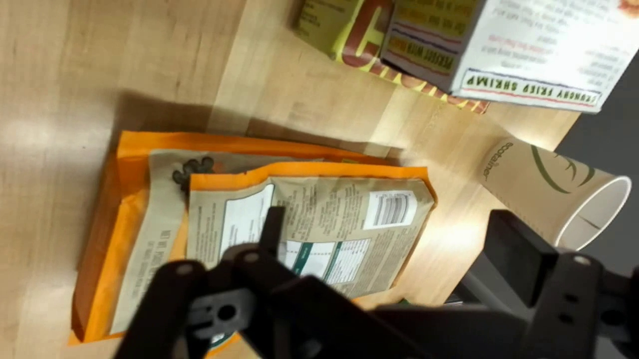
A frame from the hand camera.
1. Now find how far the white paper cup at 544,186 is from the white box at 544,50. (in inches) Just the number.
8.0
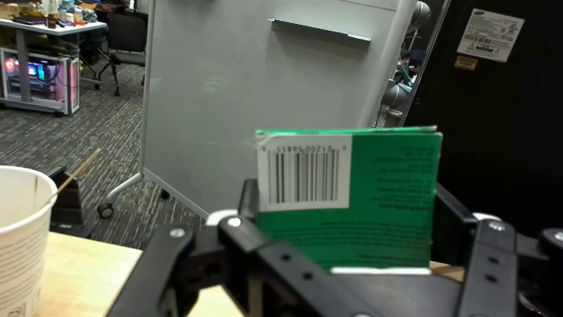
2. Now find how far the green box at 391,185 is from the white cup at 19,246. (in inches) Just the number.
9.5
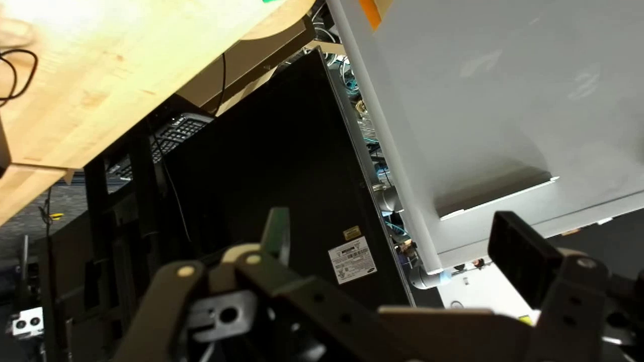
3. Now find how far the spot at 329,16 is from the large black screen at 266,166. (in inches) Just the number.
45.0
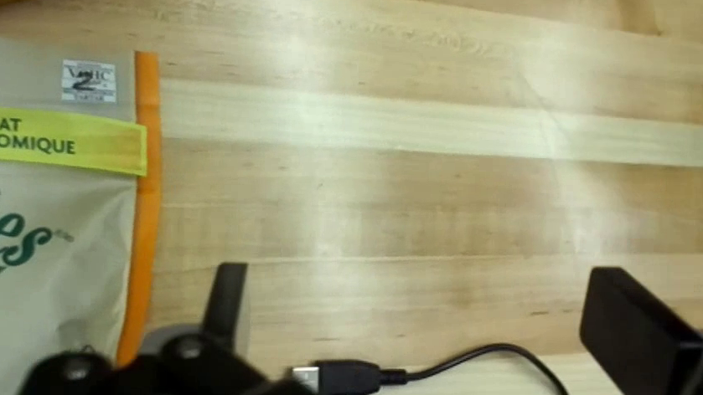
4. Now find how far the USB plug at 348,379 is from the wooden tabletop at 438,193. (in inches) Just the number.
4.2
